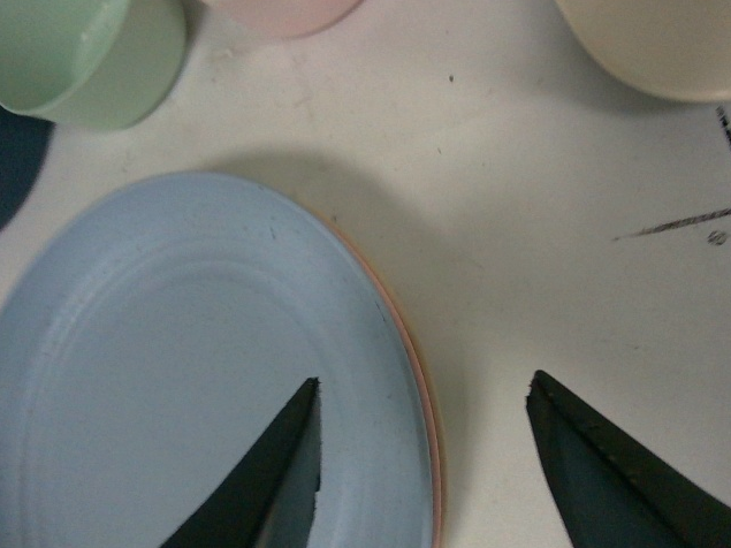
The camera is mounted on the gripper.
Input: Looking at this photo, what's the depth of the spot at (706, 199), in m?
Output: 0.145
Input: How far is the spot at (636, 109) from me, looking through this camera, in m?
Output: 0.158
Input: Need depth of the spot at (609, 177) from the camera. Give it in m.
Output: 0.158
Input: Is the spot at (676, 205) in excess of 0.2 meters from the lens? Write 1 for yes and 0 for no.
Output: 0
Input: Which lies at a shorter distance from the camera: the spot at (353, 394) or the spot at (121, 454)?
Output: spot at (353, 394)
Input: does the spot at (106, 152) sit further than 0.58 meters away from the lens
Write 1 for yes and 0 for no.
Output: 0
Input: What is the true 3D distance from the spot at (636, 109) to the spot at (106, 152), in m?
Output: 0.276
